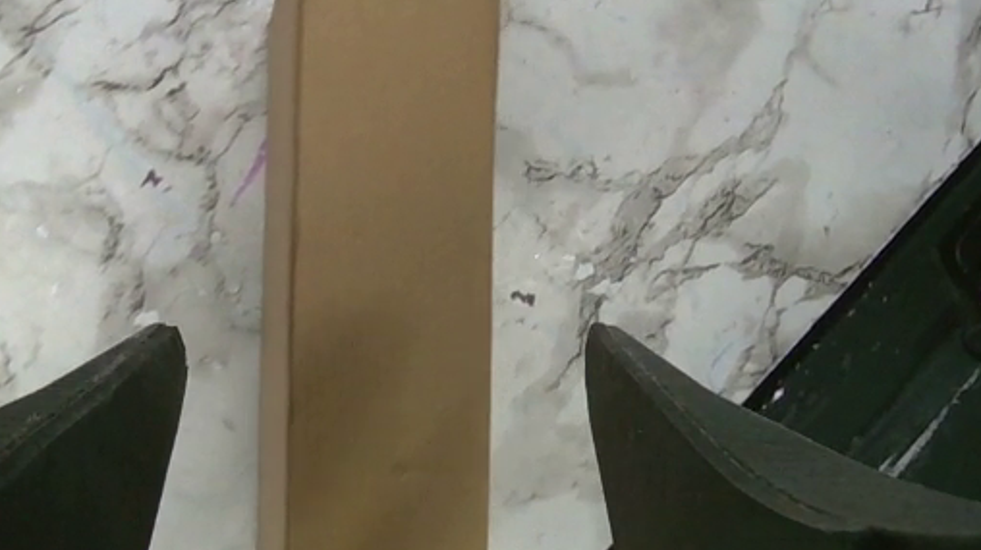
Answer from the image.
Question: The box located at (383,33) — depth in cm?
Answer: 20.3 cm.

